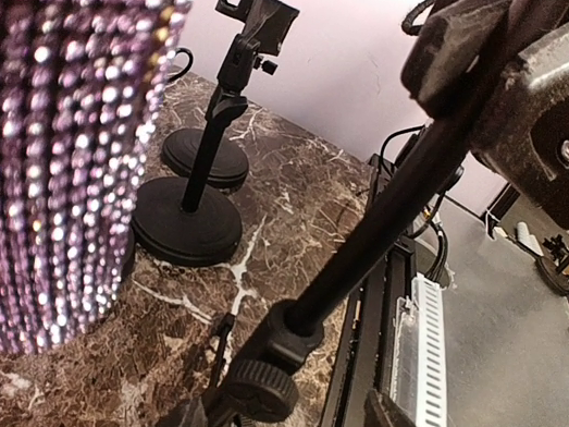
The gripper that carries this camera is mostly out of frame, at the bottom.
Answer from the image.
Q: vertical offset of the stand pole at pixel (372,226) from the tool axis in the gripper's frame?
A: 5.0 cm up
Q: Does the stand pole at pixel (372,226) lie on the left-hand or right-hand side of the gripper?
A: Right
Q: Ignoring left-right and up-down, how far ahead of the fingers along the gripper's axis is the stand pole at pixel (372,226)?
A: 1.6 cm
